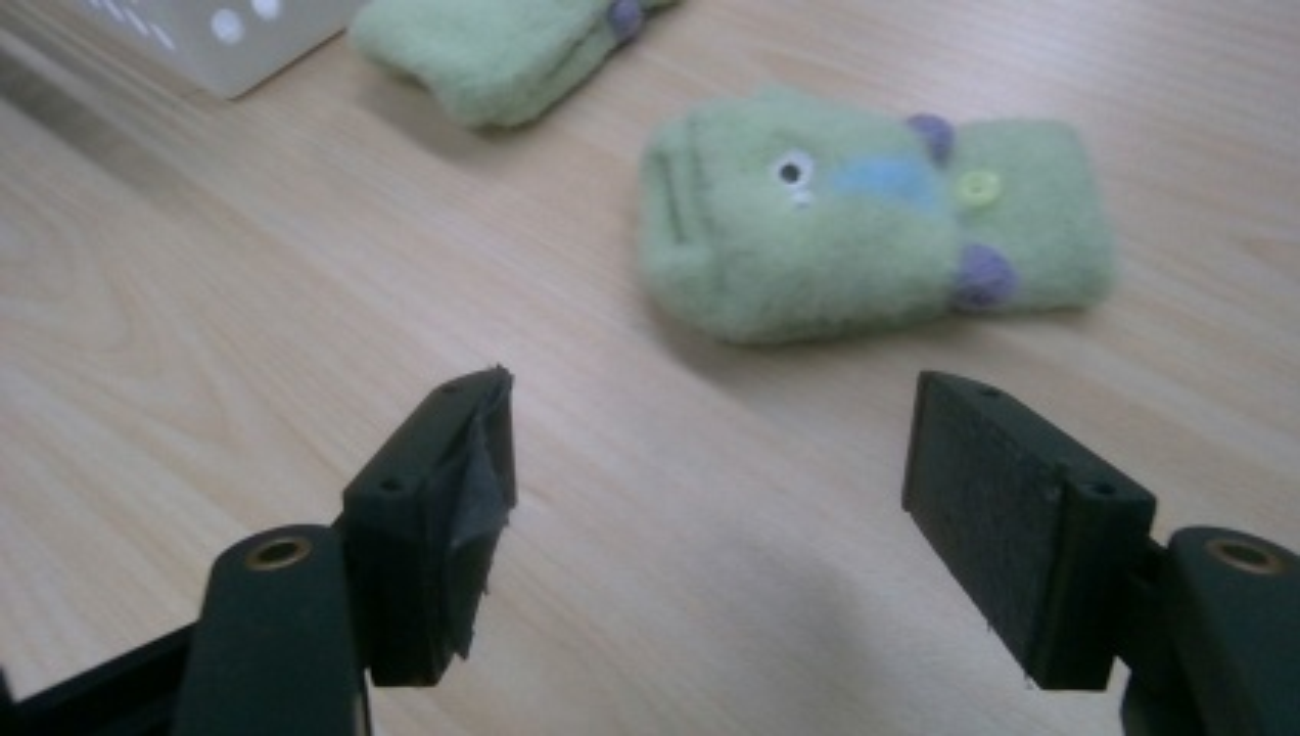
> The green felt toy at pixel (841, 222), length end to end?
11 cm.
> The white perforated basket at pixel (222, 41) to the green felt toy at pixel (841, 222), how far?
20 cm.
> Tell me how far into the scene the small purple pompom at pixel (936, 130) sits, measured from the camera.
17 cm.
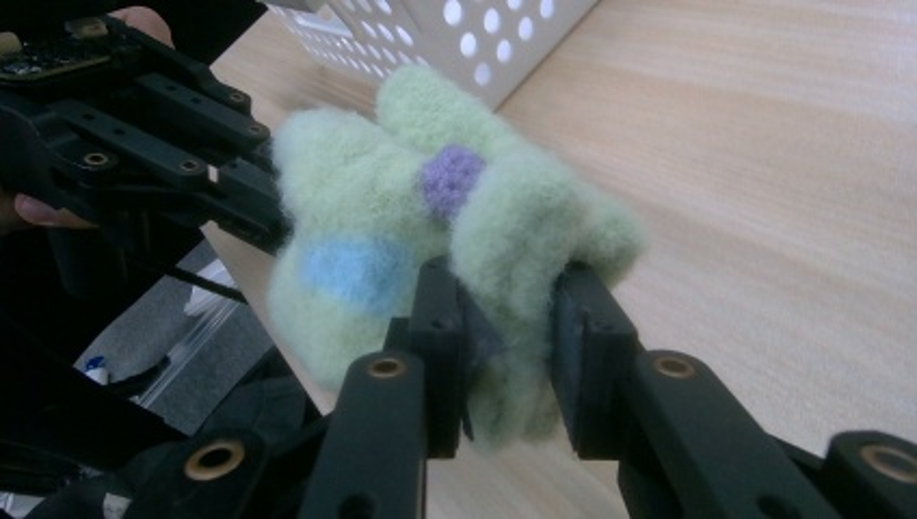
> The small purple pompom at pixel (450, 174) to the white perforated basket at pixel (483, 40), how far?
13 cm.
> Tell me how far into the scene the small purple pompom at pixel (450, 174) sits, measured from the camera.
9 cm.
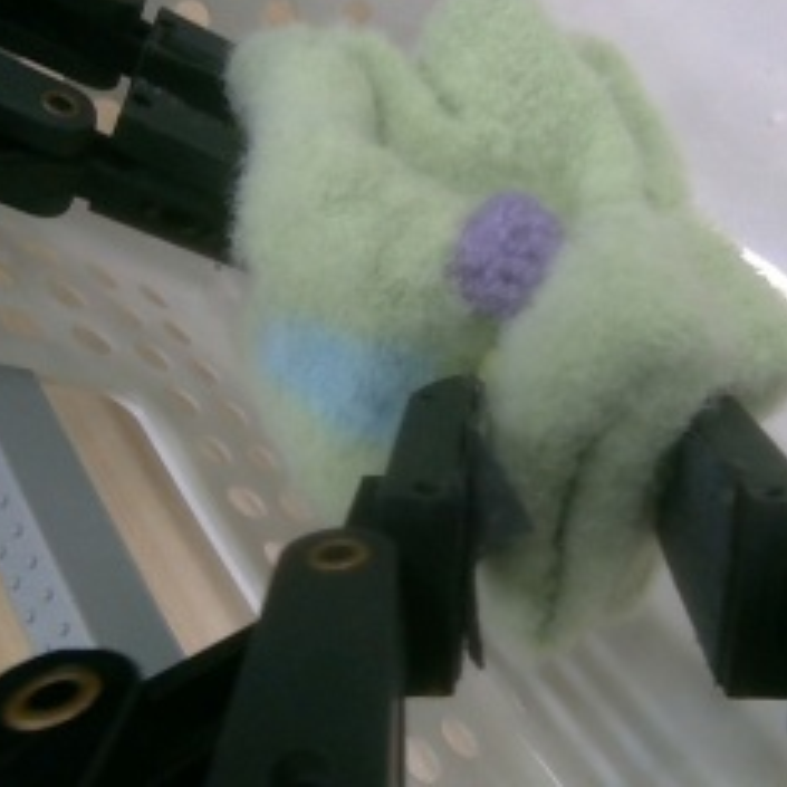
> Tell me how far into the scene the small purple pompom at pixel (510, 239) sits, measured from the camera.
9 cm.
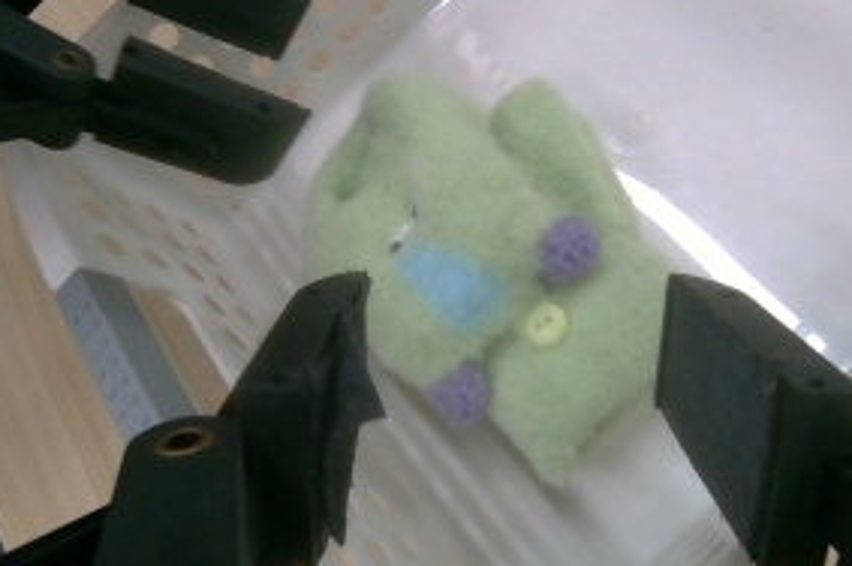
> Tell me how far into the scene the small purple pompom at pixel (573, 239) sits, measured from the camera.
16 cm.
